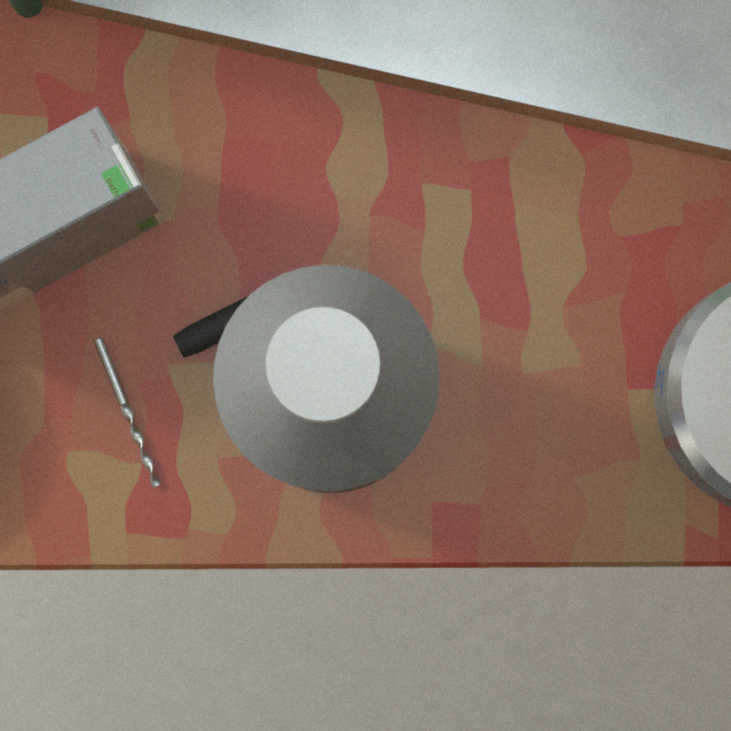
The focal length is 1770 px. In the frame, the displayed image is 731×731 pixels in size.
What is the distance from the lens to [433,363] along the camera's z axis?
513mm

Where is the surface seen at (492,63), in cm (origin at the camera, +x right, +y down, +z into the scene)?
(4.5, -10.6, 62.2)

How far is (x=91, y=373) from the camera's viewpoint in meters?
0.631

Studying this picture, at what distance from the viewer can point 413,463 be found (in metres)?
0.628

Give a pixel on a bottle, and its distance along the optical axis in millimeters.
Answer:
(326, 378), 464 millimeters

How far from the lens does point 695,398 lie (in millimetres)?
595

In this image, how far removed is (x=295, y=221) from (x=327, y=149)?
0.029 m

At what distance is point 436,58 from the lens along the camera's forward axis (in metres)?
0.622

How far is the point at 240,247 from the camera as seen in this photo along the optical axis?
634mm

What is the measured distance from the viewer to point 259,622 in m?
1.350

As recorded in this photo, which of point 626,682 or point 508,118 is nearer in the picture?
point 508,118

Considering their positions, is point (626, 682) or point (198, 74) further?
point (626, 682)

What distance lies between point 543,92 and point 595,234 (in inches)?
2.15

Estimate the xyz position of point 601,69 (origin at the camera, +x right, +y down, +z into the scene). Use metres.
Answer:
(0.083, -0.104, 0.622)

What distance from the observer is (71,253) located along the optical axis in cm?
60.3

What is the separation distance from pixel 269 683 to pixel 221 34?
808mm

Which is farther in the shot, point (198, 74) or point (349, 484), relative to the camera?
point (198, 74)

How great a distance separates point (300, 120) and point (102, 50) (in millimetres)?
76
